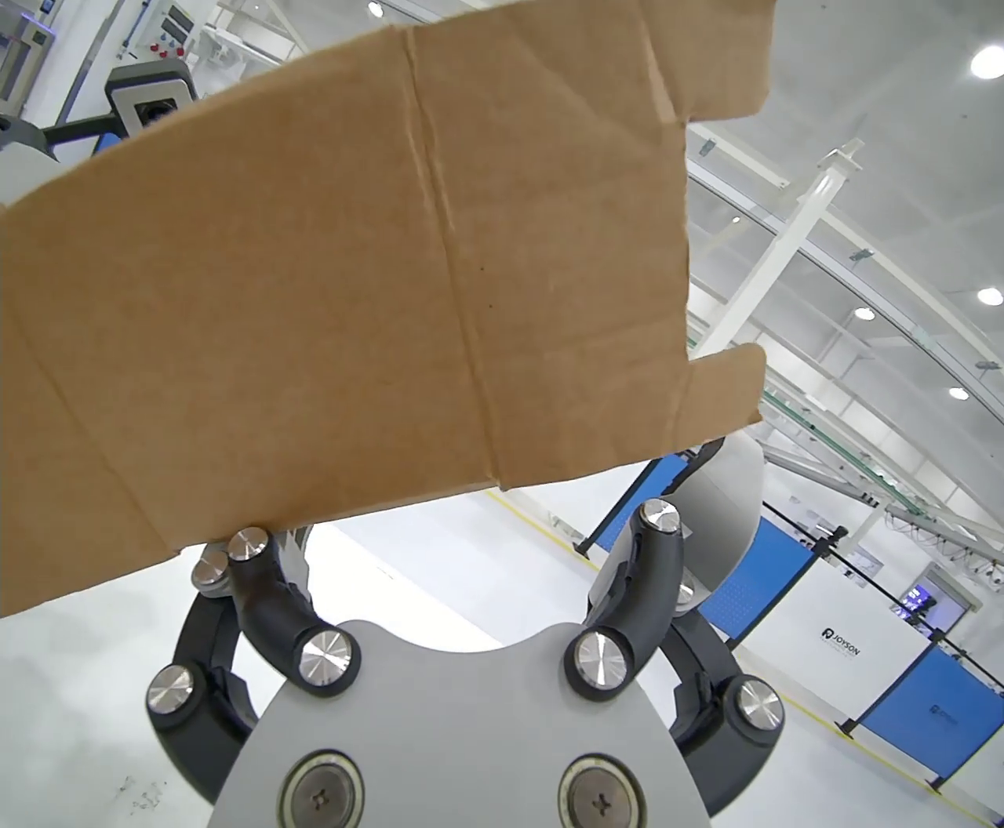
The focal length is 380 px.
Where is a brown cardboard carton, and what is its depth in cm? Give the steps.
Position in the image: (409, 271)
Edge pixels: (326, 51), (433, 496)
Span in the image = sqrt((433 - 326)^2 + (496 - 51)^2) = 458 px
Physical span ≈ 9.9 cm
Distance from the camera = focal length * physical span / span in the image = 380 * 9.9 / 458 = 8.2 cm
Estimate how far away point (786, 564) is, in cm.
250.2
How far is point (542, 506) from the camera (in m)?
2.87
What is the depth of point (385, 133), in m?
0.07
